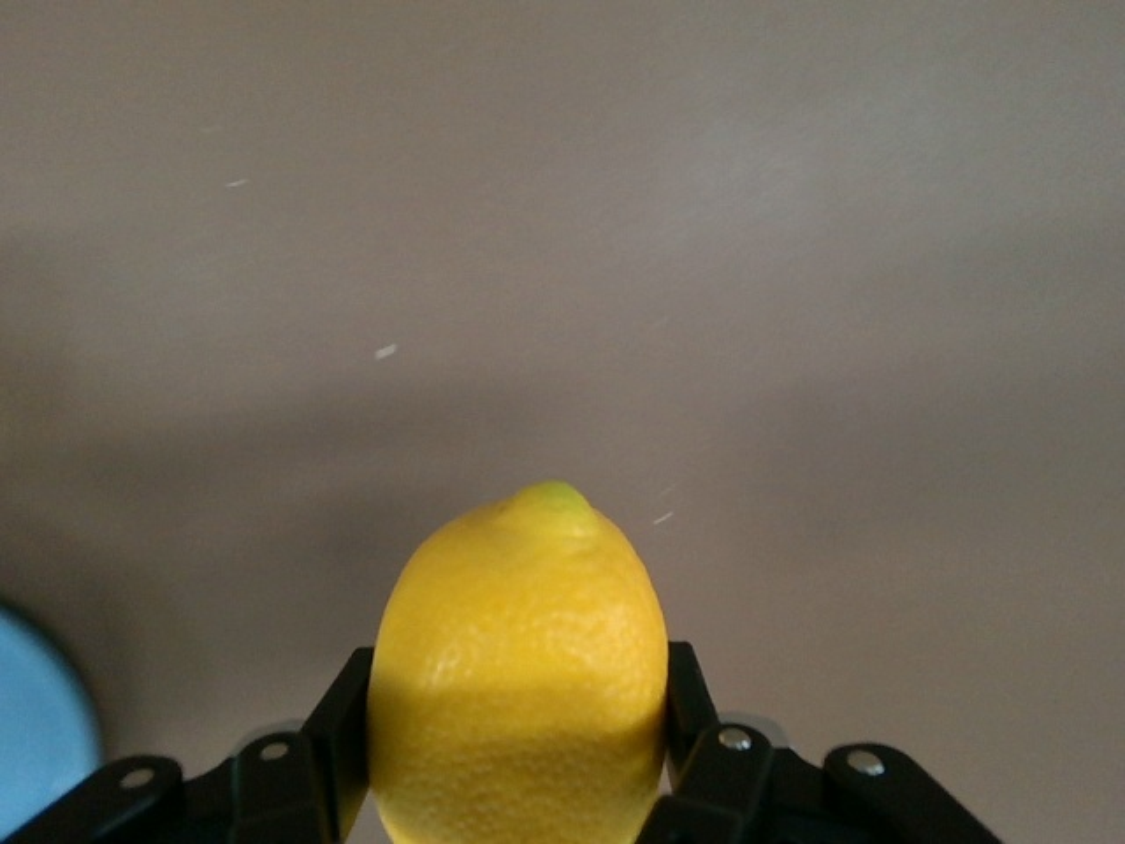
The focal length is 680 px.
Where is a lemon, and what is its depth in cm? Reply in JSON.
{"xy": [521, 663], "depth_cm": 12.7}
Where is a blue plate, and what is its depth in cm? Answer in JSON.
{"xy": [48, 720], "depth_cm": 34.5}
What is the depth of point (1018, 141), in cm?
32.0
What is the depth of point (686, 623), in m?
0.362
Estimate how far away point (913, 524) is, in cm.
35.3
